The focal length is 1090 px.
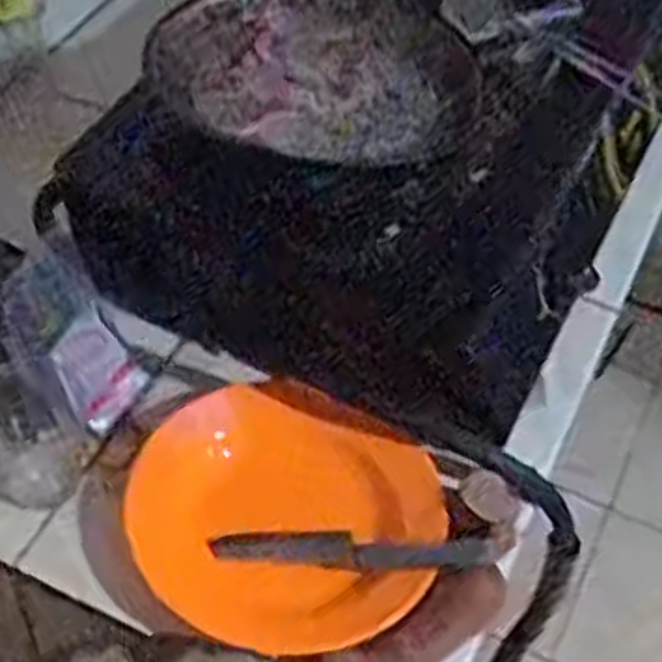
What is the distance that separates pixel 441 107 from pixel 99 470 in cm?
36.2

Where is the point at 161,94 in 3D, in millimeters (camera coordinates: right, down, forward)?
(-120, -166, 783)

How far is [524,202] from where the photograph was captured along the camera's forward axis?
0.847 metres

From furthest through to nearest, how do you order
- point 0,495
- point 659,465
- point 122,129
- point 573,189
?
point 659,465 > point 573,189 > point 122,129 > point 0,495

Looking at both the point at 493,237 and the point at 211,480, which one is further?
the point at 493,237

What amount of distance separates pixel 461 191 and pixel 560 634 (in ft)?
3.631

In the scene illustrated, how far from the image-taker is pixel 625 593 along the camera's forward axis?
1749 mm

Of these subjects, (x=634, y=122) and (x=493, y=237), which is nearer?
(x=493, y=237)

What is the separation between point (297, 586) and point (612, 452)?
1140mm

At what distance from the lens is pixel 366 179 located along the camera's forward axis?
0.784 meters

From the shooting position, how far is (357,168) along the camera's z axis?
784 millimetres

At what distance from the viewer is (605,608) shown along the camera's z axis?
1.731m

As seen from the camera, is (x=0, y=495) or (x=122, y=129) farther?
(x=122, y=129)

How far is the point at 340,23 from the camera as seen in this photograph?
866 mm

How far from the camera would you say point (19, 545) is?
0.716 m

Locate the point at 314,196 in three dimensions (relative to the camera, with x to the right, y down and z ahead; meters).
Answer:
(-0.012, -0.094, 0.778)

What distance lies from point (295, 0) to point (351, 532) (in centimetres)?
42.2

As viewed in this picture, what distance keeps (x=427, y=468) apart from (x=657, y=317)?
1.084 m

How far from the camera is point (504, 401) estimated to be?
2.562 ft

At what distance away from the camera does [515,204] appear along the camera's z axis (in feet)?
2.752

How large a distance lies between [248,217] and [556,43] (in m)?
0.320

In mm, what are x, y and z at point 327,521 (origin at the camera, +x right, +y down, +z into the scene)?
(-3, 130, 737)

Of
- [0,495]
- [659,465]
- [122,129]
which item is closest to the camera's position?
[0,495]
